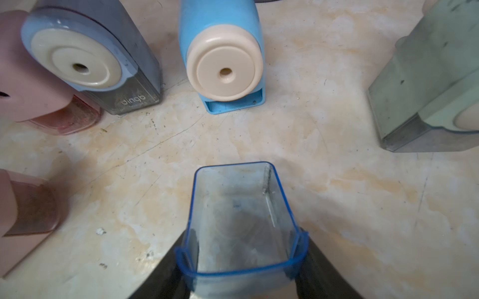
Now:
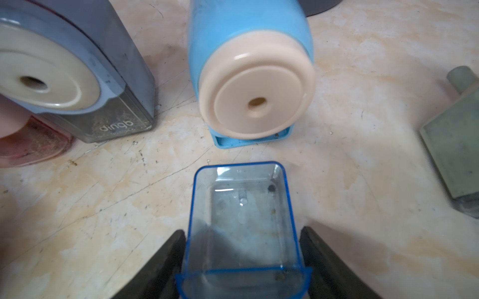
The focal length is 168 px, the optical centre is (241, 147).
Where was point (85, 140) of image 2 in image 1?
[111, 112]
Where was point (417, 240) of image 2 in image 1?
[350, 170]
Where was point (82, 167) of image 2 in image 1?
[111, 133]
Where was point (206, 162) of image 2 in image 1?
[201, 125]
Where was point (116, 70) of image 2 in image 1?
[131, 56]
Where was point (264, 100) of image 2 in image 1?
[230, 70]
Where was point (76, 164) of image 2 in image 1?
[106, 131]
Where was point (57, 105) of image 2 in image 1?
[93, 83]
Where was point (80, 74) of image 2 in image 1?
[109, 60]
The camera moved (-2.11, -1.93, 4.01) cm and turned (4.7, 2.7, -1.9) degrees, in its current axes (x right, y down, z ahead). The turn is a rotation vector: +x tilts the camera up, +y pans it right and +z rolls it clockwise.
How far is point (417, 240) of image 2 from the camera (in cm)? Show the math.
Match in image 1: (350, 170)
Lens distortion: small, but non-square pixels can throw off triangulation
Depth ≈ 9.7 cm
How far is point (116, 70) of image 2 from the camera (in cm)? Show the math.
Match in image 1: (131, 56)
Lens distortion: small, but non-square pixels can throw off triangulation
Depth ≈ 10.1 cm
